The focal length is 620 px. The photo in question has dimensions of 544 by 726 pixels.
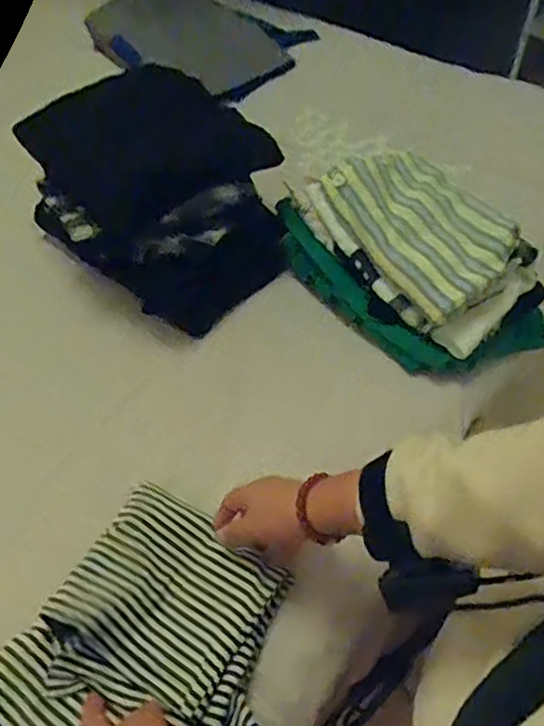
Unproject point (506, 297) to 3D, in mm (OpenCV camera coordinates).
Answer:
(263, -73, 691)

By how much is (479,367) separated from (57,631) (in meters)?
0.478

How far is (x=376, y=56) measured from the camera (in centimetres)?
118.6

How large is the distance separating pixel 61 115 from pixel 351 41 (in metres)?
0.703

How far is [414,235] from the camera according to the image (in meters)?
0.681

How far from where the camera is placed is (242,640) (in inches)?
20.99

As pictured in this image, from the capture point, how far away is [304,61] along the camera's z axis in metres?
1.171

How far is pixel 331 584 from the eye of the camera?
562 millimetres

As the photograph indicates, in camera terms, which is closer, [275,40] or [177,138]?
[177,138]

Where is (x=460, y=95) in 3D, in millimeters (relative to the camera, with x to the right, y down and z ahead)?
(358, -508, 1170)

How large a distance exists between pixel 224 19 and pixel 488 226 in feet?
2.452

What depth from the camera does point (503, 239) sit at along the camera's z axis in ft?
2.097

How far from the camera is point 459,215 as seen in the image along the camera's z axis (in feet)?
2.240

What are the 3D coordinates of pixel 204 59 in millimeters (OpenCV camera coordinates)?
(-130, -586, 1204)

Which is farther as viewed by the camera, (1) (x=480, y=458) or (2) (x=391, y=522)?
(2) (x=391, y=522)

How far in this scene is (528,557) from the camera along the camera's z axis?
1.186ft

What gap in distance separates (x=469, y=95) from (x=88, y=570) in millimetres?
1048

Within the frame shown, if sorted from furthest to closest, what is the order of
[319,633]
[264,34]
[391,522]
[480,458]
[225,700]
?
[264,34]
[319,633]
[225,700]
[391,522]
[480,458]

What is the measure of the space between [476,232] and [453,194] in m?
0.067

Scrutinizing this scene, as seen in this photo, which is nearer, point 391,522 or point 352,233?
point 391,522

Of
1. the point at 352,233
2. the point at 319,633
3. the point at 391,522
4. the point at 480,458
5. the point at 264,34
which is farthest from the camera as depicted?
the point at 264,34

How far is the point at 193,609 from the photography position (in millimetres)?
550

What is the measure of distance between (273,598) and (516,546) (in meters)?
0.255
